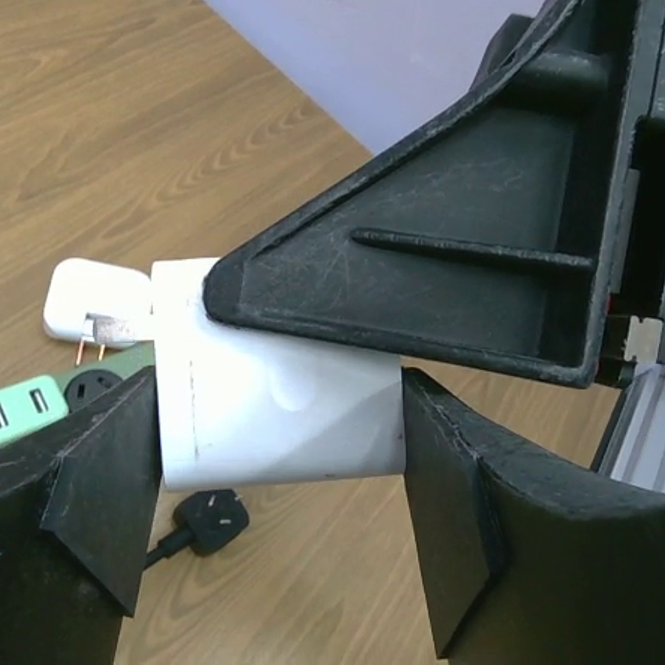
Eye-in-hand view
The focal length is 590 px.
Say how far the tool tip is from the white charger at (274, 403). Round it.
Around 2 centimetres, I'd say.

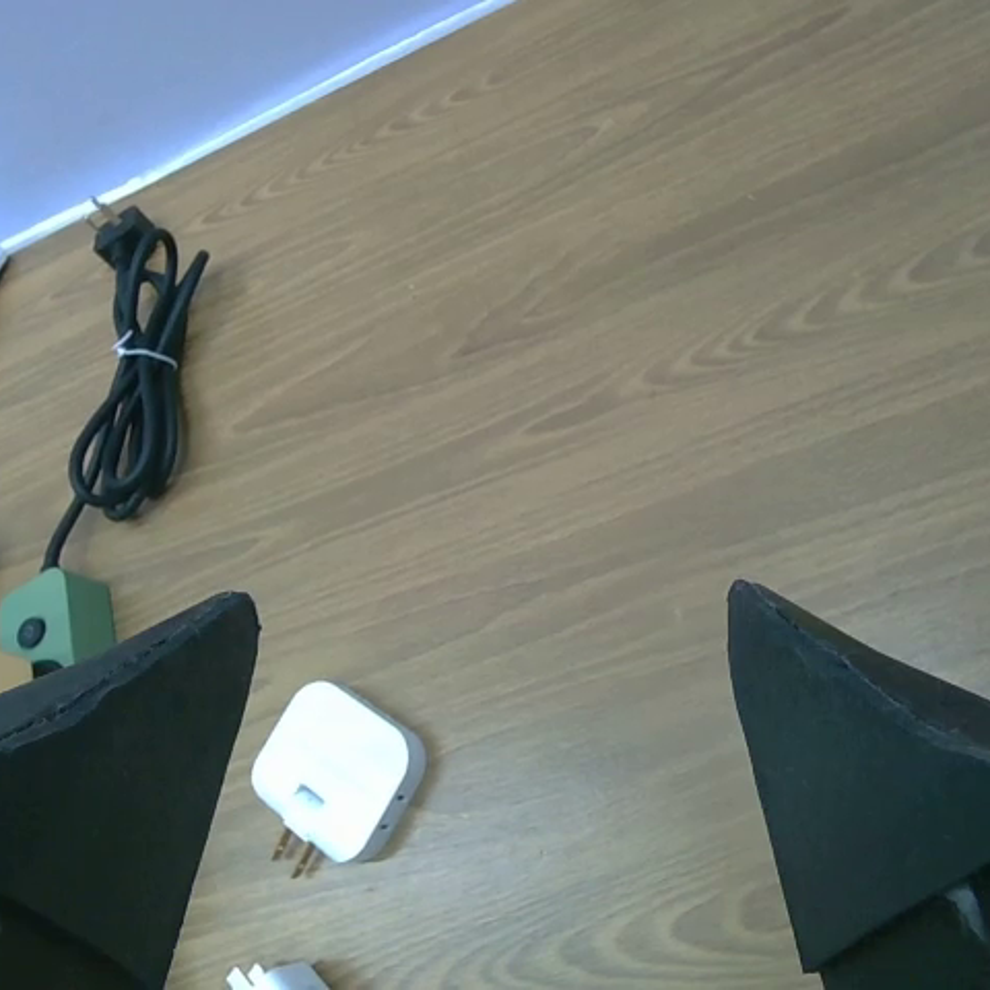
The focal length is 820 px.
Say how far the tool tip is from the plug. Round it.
Around 21 centimetres, I'd say.

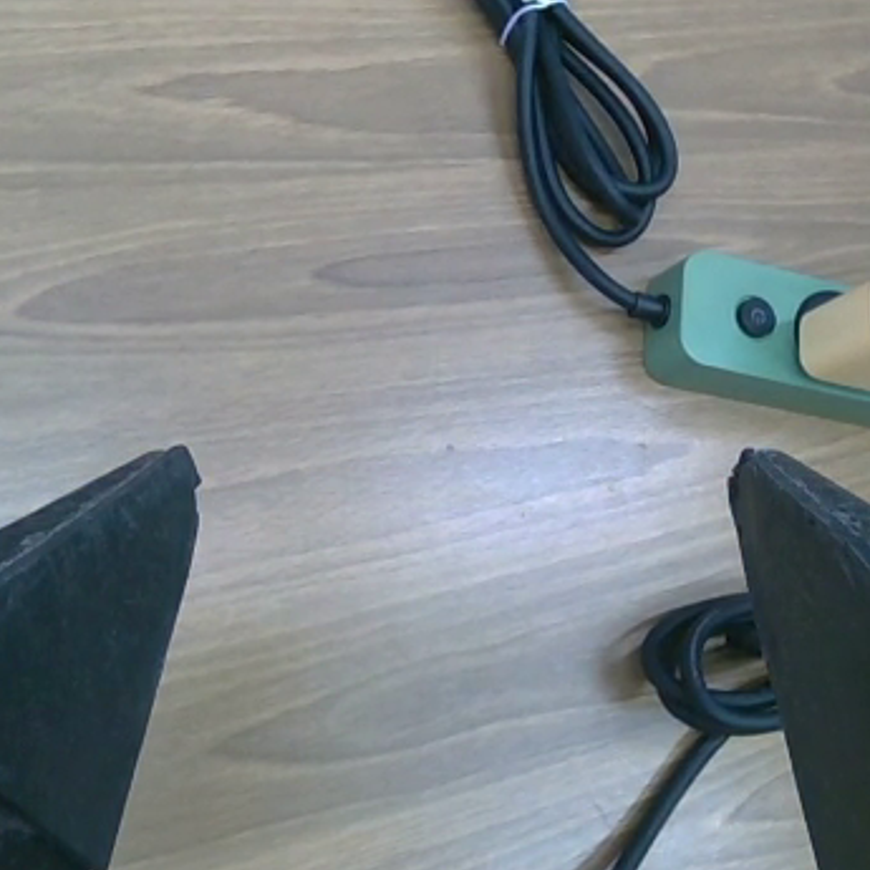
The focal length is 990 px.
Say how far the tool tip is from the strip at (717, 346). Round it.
Around 22 centimetres, I'd say.

